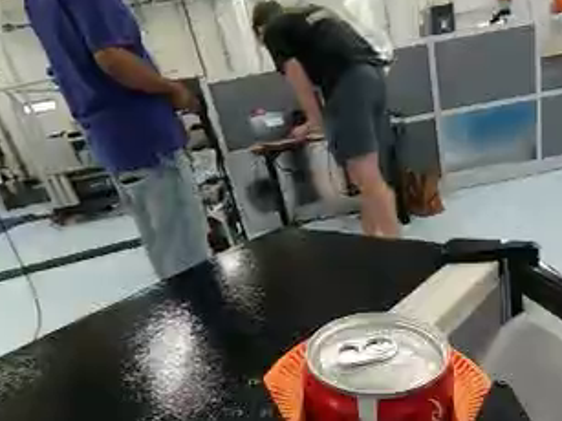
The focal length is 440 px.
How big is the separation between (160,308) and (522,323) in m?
0.39

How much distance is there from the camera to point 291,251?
0.61 metres

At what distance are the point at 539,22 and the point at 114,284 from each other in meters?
3.77

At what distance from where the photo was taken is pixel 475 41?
3431 millimetres

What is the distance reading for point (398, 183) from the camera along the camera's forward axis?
3.24 metres

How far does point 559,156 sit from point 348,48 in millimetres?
2567

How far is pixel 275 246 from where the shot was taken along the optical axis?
2.121ft

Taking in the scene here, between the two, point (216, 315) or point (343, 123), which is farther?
point (343, 123)

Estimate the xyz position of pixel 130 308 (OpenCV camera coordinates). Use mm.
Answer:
(-170, 117, 549)

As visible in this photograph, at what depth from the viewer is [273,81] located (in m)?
3.58

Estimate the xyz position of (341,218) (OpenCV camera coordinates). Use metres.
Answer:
(0.505, 0.070, 3.706)

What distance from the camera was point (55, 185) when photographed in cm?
610.7

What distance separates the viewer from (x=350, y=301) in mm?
422

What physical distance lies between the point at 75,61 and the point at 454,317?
5.903 feet

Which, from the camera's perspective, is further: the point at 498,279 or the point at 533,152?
the point at 533,152

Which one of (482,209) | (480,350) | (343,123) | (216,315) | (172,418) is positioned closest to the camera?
(172,418)

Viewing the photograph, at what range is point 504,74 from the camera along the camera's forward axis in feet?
11.43

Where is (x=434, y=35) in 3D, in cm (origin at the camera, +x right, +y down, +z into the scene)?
(118.7, -133.9, 346.8)

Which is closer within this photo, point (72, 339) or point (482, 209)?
point (72, 339)

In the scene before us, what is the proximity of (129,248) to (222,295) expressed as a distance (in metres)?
4.04

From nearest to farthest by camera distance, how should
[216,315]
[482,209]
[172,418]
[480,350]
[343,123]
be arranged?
[172,418] → [480,350] → [216,315] → [343,123] → [482,209]

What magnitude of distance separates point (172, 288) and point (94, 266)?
370.6cm

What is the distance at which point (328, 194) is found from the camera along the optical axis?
12.604ft
